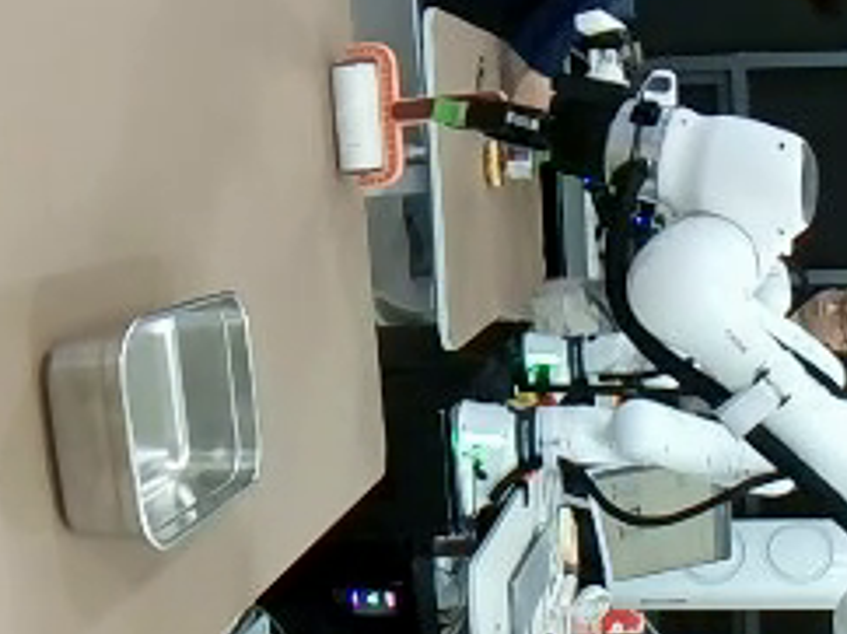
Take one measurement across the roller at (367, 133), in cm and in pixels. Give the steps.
Actual span ≈ 13.8 cm
Opposite edges: (363, 43), (370, 187)
Span in pixels = √((370 - 363)² + (187 - 43)²) = 144 px
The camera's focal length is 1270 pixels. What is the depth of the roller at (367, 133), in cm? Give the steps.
Distance from the camera = focal length × actual span / span in pixels = 1270 × 13.8 / 144 = 121.7 cm
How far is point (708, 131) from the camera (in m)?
1.017
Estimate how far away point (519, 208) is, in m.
2.782
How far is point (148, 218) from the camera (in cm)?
77.8
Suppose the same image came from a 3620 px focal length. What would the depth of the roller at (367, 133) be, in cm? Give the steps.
Distance from the camera = focal length × actual span / span in pixels = 3620 × 13.8 / 144 = 346.9 cm
